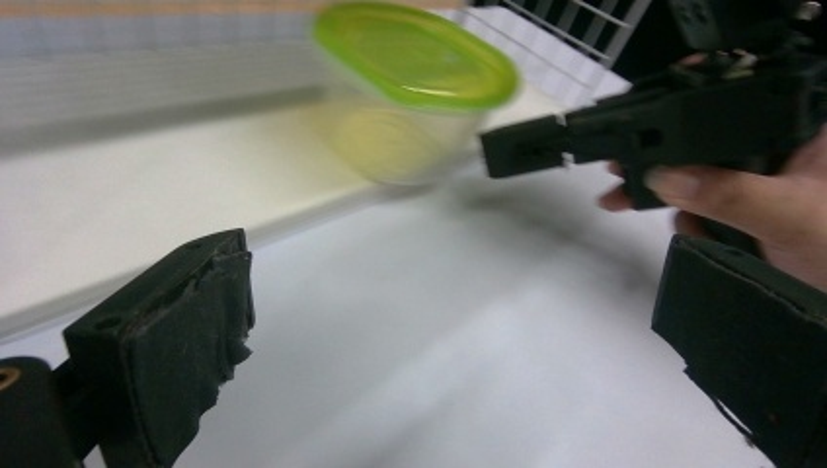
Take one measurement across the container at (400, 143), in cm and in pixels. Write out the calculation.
Real size ≈ 8.8 cm
Opposite edges: (315, 35), (472, 140)
Size in the image = √((472 − 315)² + (140 − 35)²) = 189 px
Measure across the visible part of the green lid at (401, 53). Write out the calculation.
Real size ≈ 9.9 cm
Opposite edges: (315, 25), (513, 91)
Size in the image = √((513 − 315)² + (91 − 25)²) = 209 px
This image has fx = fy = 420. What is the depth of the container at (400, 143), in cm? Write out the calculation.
Distance = focal length × real size ÷ size in the image = 420 × 8.8 ÷ 189 = 19.6 cm
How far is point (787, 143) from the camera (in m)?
0.158
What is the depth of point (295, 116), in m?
0.244
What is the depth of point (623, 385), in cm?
19.7
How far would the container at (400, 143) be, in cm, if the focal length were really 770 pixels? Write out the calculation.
Distance = focal length × real size ÷ size in the image = 770 × 8.8 ÷ 189 = 35.9 cm
